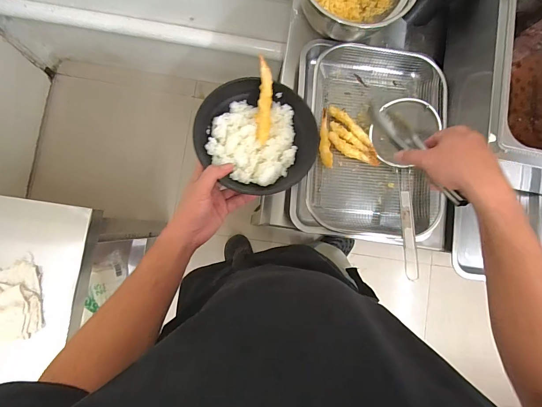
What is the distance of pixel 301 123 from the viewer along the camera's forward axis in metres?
0.49

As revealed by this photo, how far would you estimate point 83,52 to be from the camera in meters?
1.22

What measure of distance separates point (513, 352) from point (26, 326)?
2.365 feet

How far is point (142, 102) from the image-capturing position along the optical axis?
1.41m

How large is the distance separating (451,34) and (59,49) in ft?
4.30

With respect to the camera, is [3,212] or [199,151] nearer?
[199,151]

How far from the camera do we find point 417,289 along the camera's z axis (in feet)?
4.57

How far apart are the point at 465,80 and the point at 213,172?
0.55m

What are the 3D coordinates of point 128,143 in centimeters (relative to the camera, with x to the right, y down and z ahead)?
(-63.9, -26.8, 144.3)

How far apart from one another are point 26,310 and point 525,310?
72.9 cm

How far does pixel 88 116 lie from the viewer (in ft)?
4.35

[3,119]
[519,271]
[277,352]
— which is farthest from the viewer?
[3,119]

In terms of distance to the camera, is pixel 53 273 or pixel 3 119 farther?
pixel 3 119

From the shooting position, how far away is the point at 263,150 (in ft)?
1.63

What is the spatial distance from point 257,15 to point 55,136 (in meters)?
0.91

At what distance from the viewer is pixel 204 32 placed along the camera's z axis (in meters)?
1.02

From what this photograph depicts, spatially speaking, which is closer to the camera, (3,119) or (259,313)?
(259,313)

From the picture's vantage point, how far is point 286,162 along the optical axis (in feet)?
1.63

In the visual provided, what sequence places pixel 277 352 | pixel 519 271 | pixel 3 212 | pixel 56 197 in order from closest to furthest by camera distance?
1. pixel 277 352
2. pixel 519 271
3. pixel 3 212
4. pixel 56 197

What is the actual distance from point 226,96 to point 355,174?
0.31 meters

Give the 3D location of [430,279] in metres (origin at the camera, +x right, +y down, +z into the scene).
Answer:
(0.685, 0.327, 1.384)

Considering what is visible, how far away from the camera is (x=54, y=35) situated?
115.9 cm

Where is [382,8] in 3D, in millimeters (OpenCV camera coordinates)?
(217, -381, 628)
